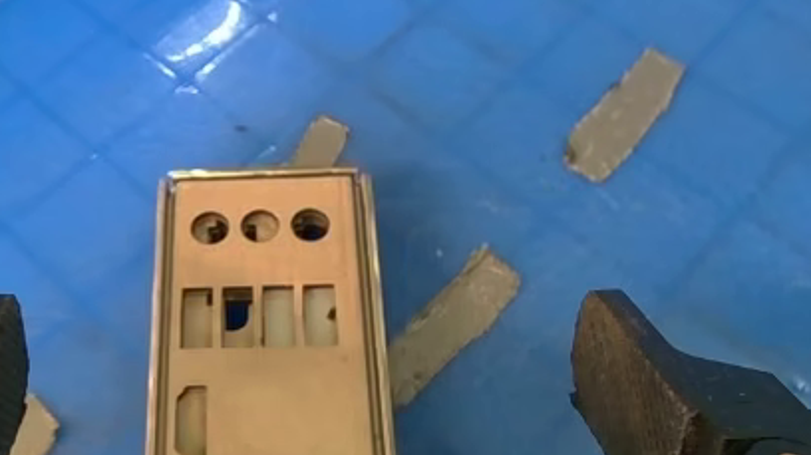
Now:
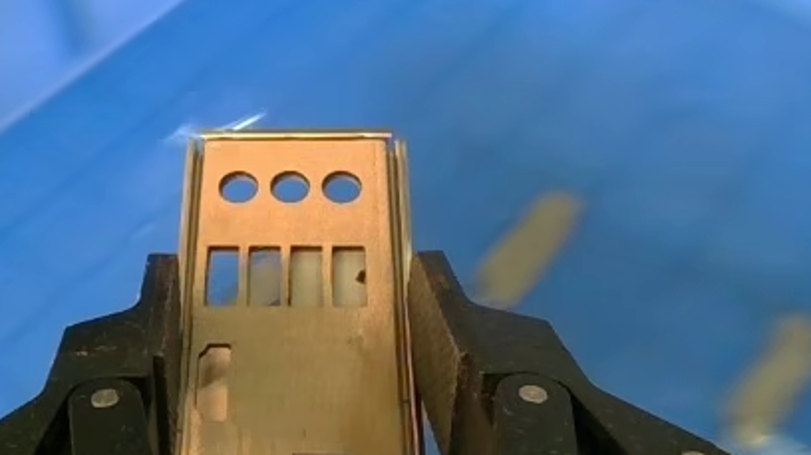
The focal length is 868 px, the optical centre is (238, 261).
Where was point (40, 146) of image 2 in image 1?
[66, 1]
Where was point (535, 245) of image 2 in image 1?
[629, 113]
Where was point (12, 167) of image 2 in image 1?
[35, 24]
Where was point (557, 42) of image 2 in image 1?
out of view
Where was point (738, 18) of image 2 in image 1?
out of view
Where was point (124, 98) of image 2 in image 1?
out of view
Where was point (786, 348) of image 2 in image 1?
out of view
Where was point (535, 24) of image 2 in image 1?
out of view
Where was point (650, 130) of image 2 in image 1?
out of view
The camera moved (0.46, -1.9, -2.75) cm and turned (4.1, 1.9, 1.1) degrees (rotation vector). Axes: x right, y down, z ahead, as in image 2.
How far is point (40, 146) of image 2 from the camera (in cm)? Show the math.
In image 1: (66, 1)
Lens distortion: small
With the camera's turn undone = (66, 1) rotated by (-4.1, -1.9, -1.1) degrees = (35, 69)
Shift in y = 69 - 146 = -77 px
Pixels from centre = 69 - 261 = -192 px
Depth = (focal length * move down - pixels from centre * move ahead) / shift = (868 * (-1.9) - (-192) * (-2.75)) / (-77) = (-1649.2 - 528) / (-77) = -2177.2 / (-77) = 28.3 cm
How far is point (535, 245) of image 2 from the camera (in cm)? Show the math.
In image 1: (629, 113)
Lens distortion: small
With the camera's turn undone = (629, 113) rotated by (-4.1, -1.9, -1.1) degrees = (589, 171)
Shift in y = 171 - 245 = -74 px
Pixels from centre = 171 - 261 = -90 px
Depth = (focal length * move down - pixels from centre * move ahead) / shift = (868 * (-1.9) - (-90) * (-2.75)) / (-74) = (-1649.2 - 247.5) / (-74) = -1896.7 / (-74) = 25.6 cm
